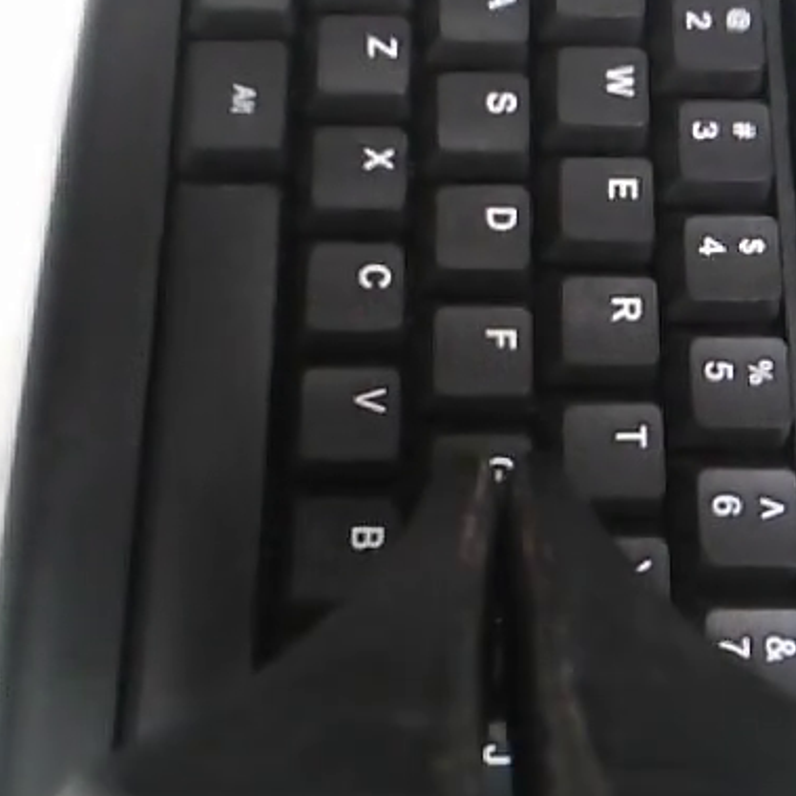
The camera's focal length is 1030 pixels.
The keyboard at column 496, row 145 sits 0.070 m from the gripper's fingertips.
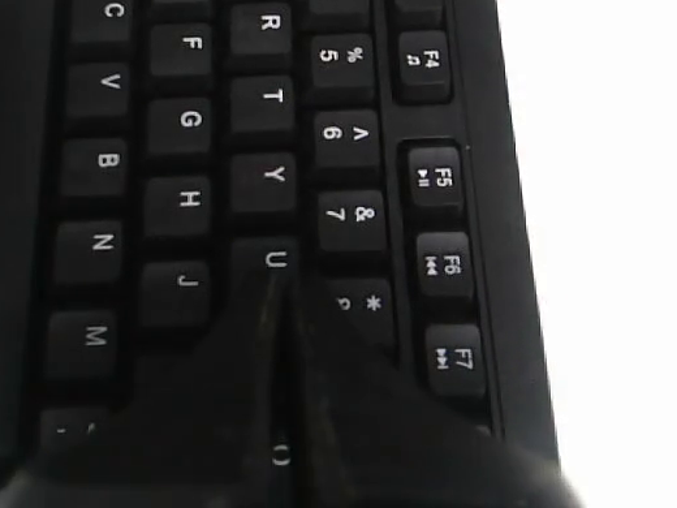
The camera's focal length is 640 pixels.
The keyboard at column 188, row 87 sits 0.065 m from the gripper's fingertips.
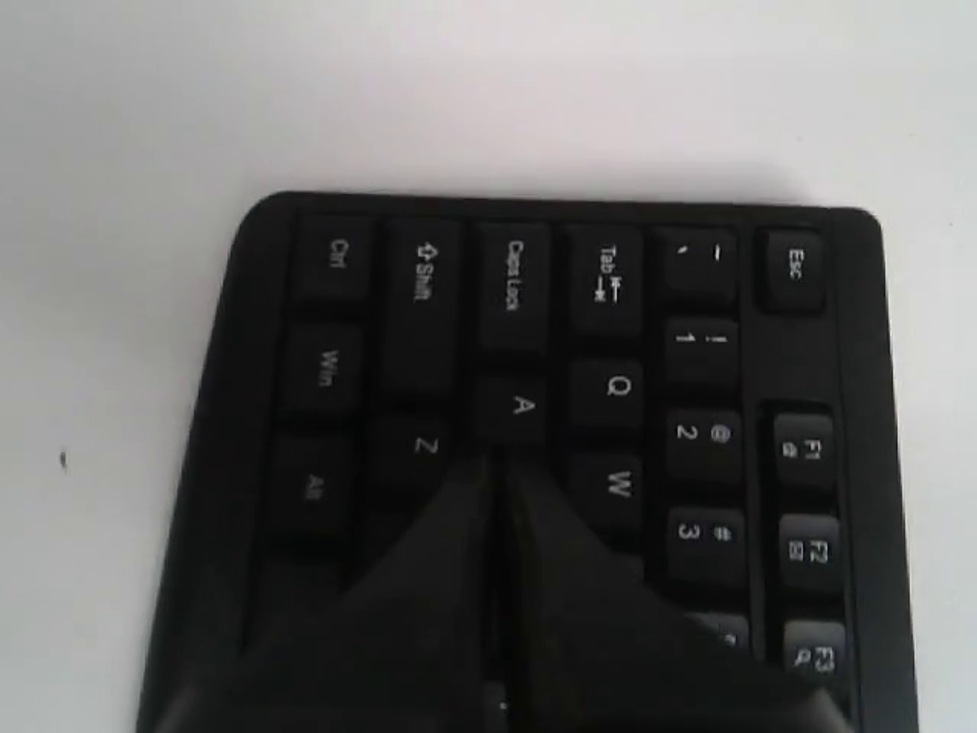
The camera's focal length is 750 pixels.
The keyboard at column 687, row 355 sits 0.057 m from the gripper's fingertips.
